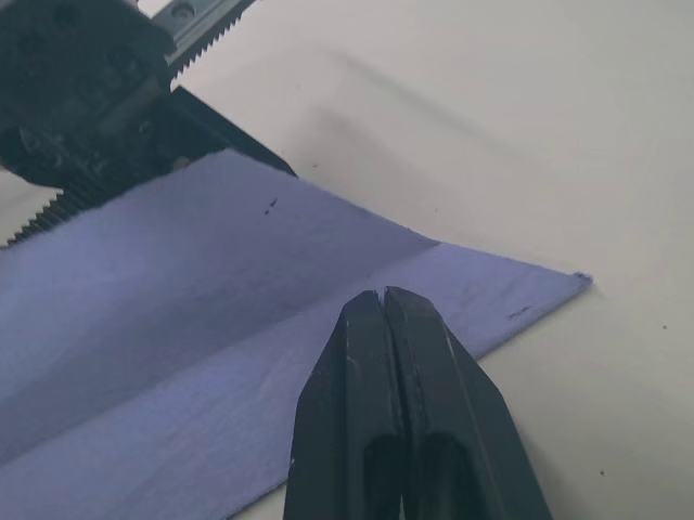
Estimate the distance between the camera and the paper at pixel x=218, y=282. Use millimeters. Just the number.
109
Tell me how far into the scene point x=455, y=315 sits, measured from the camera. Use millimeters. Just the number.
96
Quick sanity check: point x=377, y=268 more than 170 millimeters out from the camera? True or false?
False.
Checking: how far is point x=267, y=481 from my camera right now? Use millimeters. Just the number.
82
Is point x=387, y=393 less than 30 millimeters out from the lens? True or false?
False.
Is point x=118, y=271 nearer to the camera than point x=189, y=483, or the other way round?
point x=189, y=483
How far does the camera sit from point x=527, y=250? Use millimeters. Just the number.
111
